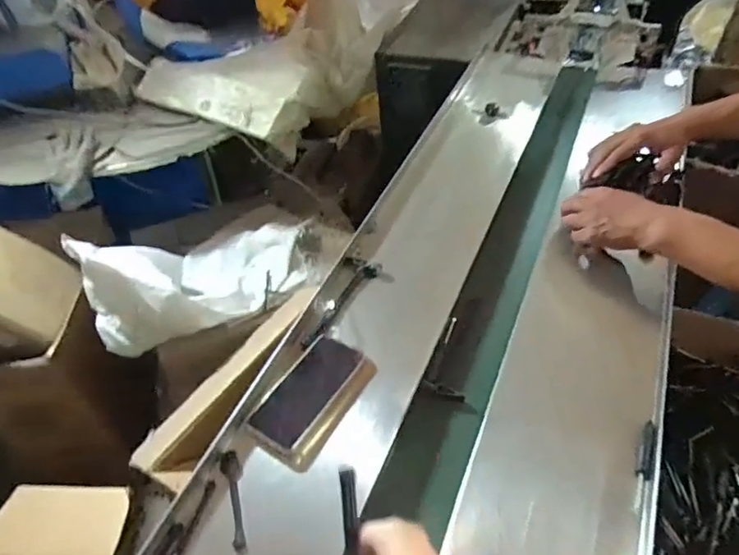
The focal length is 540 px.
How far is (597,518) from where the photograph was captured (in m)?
0.557

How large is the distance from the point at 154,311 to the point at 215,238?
36.4 cm

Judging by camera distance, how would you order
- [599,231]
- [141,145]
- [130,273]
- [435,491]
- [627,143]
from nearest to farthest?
1. [435,491]
2. [599,231]
3. [627,143]
4. [130,273]
5. [141,145]

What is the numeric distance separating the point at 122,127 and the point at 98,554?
3.056 ft

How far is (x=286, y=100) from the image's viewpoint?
129.4 cm

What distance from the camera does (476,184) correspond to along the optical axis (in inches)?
36.85

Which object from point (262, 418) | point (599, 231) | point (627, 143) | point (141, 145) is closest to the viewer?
point (262, 418)

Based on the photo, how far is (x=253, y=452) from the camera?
2.051ft

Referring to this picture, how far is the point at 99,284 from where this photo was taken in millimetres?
1178

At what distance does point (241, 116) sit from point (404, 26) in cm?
57.2

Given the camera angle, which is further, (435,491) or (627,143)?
(627,143)

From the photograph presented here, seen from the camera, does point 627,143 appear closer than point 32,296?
Yes

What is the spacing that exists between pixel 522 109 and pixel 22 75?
120.1 centimetres

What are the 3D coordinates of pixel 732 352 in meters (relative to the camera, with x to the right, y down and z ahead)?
(0.492, 0.102, 0.731)

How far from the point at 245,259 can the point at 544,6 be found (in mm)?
1173

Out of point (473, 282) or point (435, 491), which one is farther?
point (473, 282)

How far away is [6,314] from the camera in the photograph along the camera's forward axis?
3.767 ft

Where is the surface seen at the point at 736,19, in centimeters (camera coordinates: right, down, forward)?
(117.9, -82.9, 173.1)

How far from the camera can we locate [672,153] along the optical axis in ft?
2.845

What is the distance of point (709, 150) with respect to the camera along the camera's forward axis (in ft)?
3.529

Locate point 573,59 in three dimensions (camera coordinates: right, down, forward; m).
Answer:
(0.493, -0.527, 1.303)

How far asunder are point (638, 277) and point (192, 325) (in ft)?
2.758

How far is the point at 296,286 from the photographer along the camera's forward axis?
1.296m
